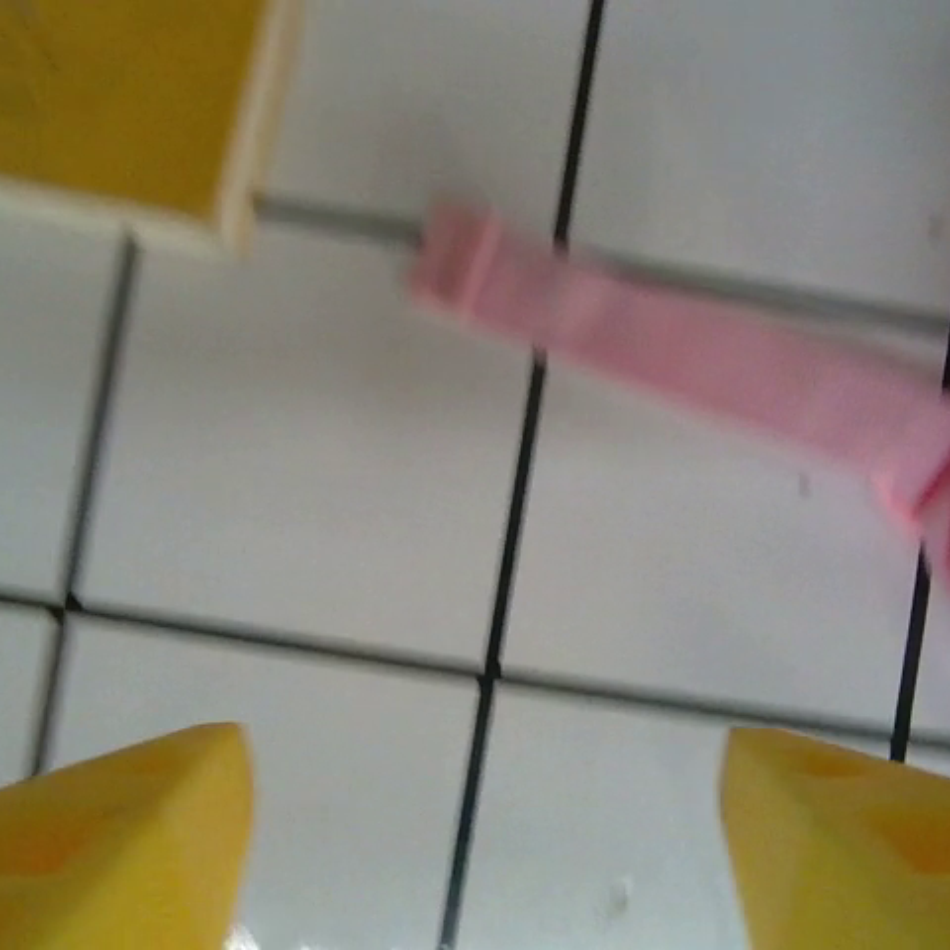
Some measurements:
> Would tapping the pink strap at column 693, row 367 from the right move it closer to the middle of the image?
yes
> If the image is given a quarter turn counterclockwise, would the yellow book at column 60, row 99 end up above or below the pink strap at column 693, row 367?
below
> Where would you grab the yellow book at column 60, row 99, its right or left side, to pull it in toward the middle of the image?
right
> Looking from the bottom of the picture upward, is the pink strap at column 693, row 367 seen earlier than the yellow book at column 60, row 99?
yes
